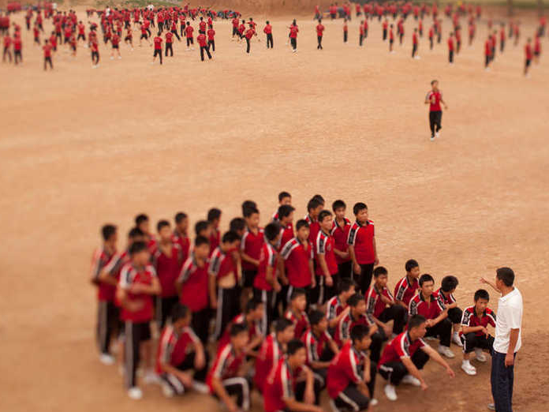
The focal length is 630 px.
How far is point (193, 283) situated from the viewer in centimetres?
530

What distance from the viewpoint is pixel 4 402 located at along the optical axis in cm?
465

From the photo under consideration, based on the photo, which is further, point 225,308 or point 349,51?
point 349,51

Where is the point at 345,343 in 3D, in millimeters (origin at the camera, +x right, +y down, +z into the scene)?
(602, 1174, 5297)

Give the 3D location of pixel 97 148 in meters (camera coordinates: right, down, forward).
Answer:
(-1.62, -0.52, 5.82)

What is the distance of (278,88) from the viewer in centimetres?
735

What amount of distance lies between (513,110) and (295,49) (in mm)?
6458

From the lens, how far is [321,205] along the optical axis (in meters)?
6.38

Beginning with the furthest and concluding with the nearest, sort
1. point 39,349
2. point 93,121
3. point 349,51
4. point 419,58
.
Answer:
point 419,58 → point 349,51 → point 93,121 → point 39,349

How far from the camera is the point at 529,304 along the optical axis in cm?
766

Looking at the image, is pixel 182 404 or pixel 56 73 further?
pixel 56 73

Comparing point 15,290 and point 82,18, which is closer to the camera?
point 15,290

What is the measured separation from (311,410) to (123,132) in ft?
10.3

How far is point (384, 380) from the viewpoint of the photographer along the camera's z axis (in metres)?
5.92

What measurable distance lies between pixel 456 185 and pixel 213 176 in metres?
4.61

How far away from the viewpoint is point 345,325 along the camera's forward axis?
5605 millimetres

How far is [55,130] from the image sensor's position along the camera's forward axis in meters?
5.74

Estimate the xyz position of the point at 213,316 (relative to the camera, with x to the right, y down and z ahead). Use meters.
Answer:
(-0.55, 0.99, 5.61)

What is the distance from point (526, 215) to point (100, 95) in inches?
264

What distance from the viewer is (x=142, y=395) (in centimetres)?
492

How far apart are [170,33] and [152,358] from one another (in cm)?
350

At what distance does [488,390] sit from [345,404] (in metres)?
1.73

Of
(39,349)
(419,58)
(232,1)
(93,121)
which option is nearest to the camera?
(39,349)
